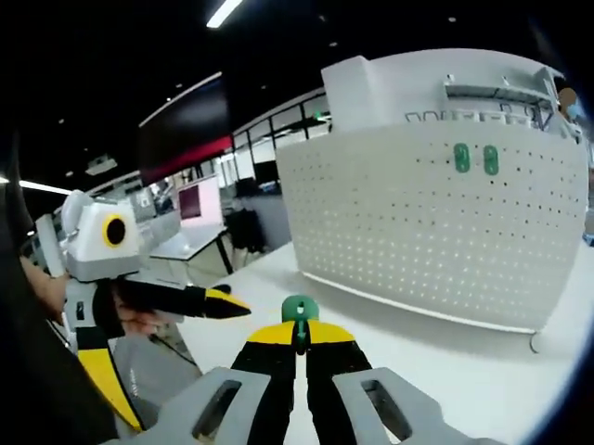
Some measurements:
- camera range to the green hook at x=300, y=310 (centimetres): 12.2
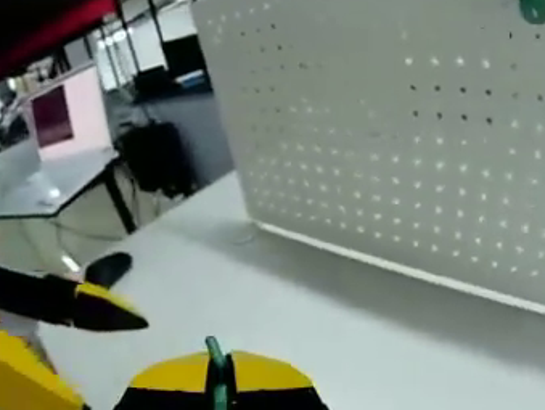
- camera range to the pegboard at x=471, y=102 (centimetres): 26.2
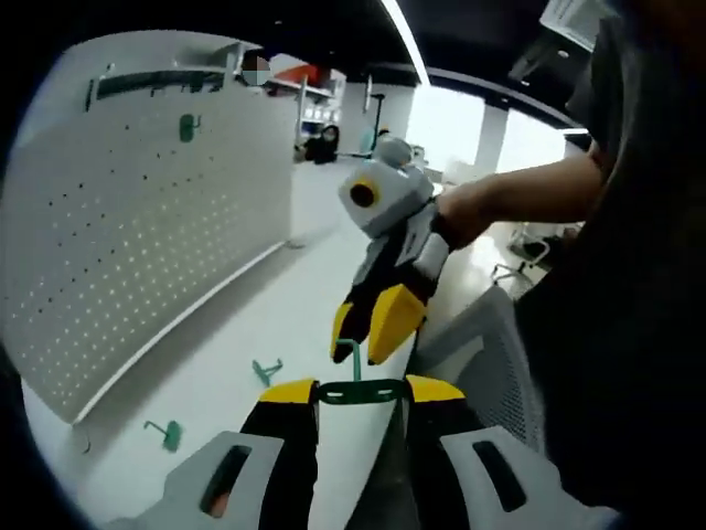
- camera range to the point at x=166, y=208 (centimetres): 25.5
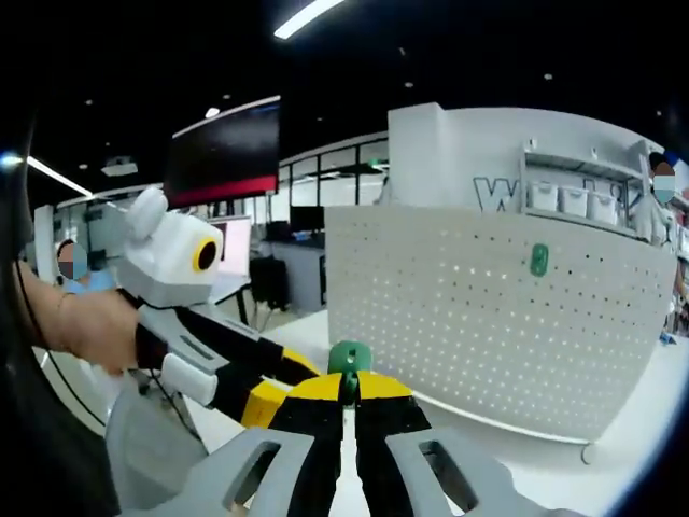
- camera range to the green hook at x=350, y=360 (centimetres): 12.3
